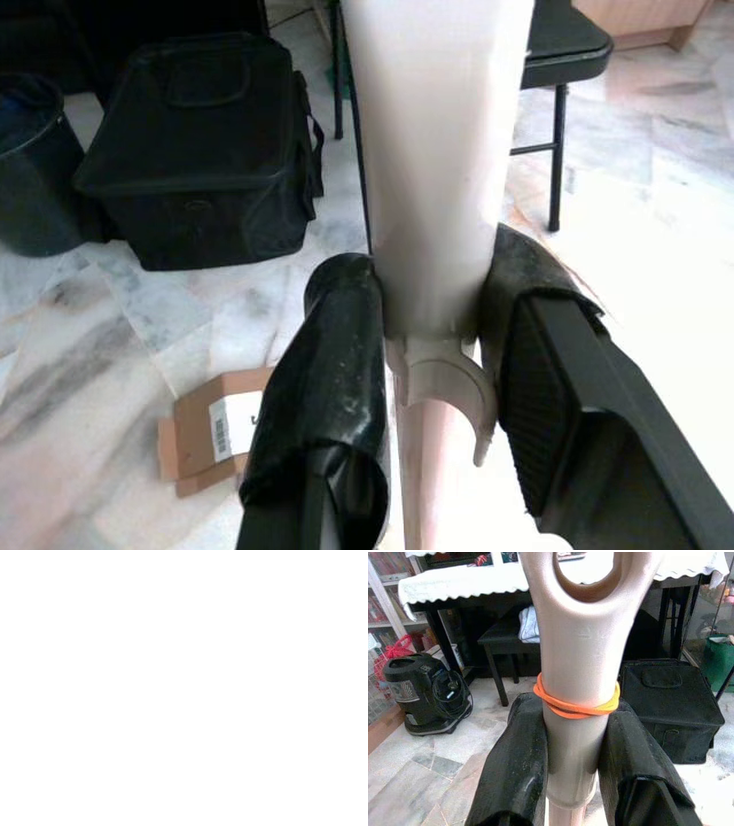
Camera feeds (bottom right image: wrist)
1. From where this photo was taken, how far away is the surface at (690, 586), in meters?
1.021 meters.
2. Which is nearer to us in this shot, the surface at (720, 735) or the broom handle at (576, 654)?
Pretty sure it's the broom handle at (576, 654).
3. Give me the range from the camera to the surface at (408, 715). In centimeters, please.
120.9 centimeters or so.
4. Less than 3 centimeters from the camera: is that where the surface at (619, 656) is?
No
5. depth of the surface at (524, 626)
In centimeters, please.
It's about 105.7 centimeters away.
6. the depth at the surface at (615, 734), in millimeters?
Around 74 millimeters.
